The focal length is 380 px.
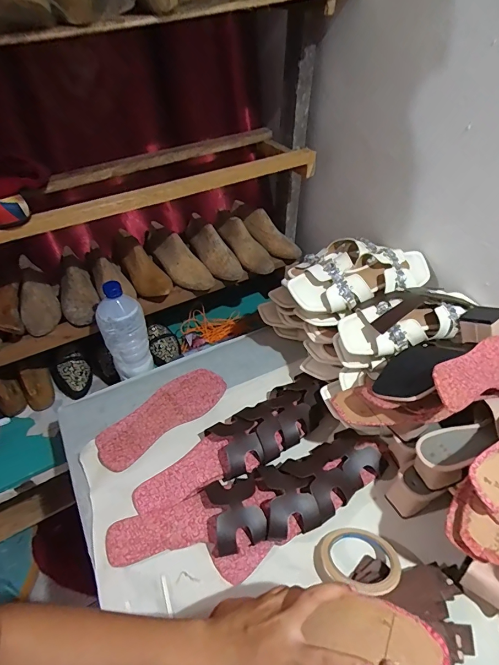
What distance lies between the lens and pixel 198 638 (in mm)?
343

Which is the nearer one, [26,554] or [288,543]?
[288,543]

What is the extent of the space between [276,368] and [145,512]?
1.159 feet

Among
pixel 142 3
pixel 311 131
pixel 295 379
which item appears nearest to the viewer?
pixel 142 3

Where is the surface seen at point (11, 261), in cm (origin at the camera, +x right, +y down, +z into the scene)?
(-50.4, -15.1, 80.3)

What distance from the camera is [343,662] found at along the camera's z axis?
0.312m

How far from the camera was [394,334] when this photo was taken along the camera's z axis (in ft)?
1.858

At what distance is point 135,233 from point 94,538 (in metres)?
0.738

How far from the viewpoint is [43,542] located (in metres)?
1.179

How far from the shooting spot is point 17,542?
1159 mm

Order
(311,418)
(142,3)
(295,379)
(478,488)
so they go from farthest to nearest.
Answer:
(295,379), (311,418), (142,3), (478,488)

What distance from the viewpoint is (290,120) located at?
0.837m

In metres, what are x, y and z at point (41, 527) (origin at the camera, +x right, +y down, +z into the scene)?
(-0.645, 0.604, 1.174)

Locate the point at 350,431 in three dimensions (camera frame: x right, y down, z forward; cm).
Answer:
(17.2, 16.9, 64.7)

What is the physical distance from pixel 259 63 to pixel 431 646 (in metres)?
1.061

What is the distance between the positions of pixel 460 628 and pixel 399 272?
1.643 feet

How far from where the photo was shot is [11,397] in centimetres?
84.7

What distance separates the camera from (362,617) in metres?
0.367

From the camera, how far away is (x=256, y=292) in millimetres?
1158

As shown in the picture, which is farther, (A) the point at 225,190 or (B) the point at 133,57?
(A) the point at 225,190

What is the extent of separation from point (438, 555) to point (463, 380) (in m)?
0.255

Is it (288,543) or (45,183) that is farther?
(45,183)

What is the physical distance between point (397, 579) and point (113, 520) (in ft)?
1.276
